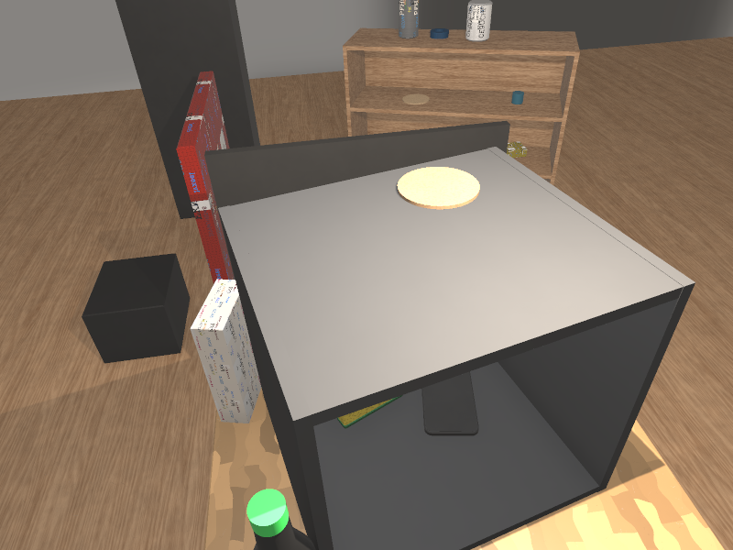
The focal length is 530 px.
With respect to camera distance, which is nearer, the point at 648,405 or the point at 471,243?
the point at 471,243

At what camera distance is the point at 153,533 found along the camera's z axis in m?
1.511

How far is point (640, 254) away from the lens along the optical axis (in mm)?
489

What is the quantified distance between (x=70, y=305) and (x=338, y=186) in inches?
84.69

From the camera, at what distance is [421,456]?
0.683 m

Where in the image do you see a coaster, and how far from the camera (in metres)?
(438,188), 0.595 metres

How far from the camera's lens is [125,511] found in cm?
156.9

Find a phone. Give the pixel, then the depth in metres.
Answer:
(450, 407), 0.733 metres

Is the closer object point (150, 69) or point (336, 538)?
point (336, 538)

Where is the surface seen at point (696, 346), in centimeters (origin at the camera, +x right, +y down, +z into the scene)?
(124.6, 26.8, 199.9)

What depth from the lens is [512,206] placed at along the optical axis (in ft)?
1.855

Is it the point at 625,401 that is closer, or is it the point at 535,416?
the point at 625,401

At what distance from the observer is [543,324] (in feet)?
1.382

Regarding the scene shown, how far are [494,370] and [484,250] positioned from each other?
13.49 inches

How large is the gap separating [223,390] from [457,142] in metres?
0.666

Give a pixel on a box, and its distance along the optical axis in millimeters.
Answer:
[227, 353], 663 millimeters

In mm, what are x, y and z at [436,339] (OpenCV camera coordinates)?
(55, 50, 413)

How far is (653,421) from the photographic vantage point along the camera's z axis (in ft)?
5.720

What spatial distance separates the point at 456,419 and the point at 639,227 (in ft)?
7.635

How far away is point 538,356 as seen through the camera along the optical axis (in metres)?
0.695
